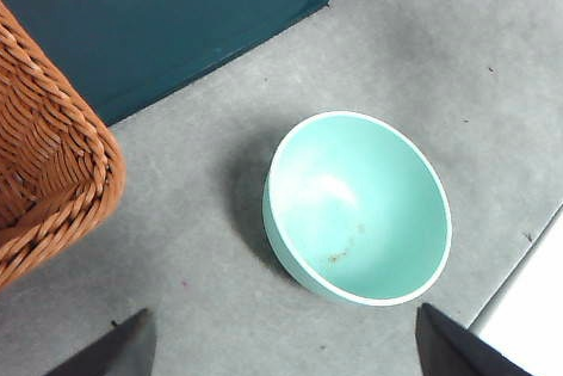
The approach-axis offset between the TCP and the basket located at (23, 164) is 6.6 inches.
The left/right displacement of the basket located at (23, 164) relative to the tool tip is 5.5 inches left.
